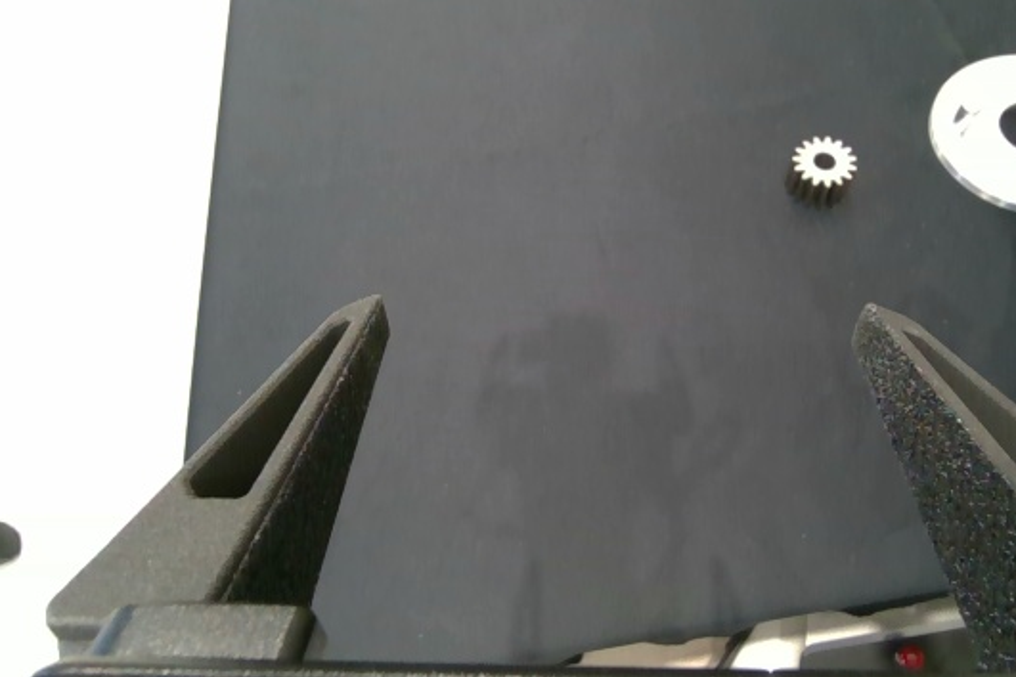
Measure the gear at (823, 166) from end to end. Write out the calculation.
True size ≈ 4.5 cm
Endpoints: (811, 203), (832, 140)
Size in pixels = √((832 − 811)² + (203 − 140)²) = 66 px
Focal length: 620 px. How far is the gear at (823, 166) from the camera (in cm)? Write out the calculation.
Depth = focal length × true size ÷ size in pixels = 620 × 4.5 ÷ 66 = 42.3 cm
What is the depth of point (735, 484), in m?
0.370
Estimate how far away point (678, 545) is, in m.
0.359
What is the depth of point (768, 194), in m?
0.446
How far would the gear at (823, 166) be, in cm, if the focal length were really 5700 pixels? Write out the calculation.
Depth = focal length × true size ÷ size in pixels = 5700 × 4.5 ÷ 66 = 388.6 cm
